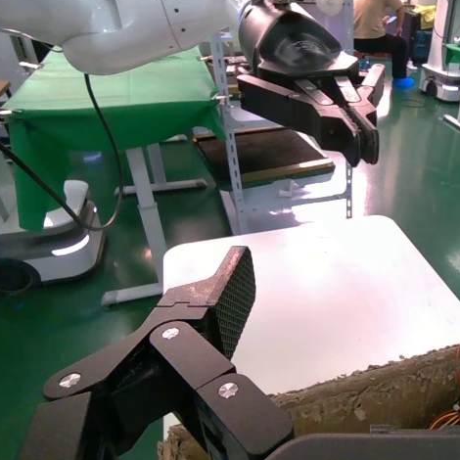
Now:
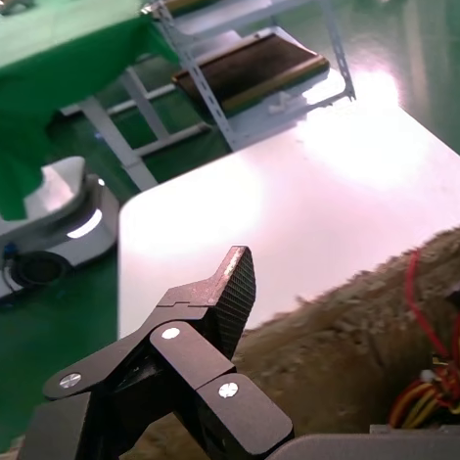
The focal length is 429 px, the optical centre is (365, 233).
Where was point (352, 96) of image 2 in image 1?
[349, 200]
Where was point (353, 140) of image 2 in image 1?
[365, 247]
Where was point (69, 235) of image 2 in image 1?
[53, 252]
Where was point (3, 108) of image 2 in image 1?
[67, 138]
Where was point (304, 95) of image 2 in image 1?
[309, 188]
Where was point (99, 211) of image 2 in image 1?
[88, 237]
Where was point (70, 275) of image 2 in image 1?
[34, 289]
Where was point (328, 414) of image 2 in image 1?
[392, 424]
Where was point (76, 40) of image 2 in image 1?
[152, 105]
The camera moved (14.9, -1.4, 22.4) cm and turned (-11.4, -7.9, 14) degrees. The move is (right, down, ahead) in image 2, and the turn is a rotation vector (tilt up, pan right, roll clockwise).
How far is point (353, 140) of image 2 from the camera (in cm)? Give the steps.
In image 1: (365, 247)
Lens distortion: small
With the camera's turn undone = (365, 247) rotated by (11.4, 7.9, -14) degrees = (417, 154)
Disparity in x = 417 - 353 = 64 px
Pixels from centre = 417 - 365 = 52 px
Depth = (focal length × move right - pixels from centre × move ahead) / disparity = (429 × 14.9 - 52 × 22.4) / 64 = (6392.1 - 1164.8) / 64 = 5227.3 / 64 = 81.7 cm
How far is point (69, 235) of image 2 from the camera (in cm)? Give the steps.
In image 1: (53, 252)
Lens distortion: too large to triangulate
Depth ≈ 165.8 cm
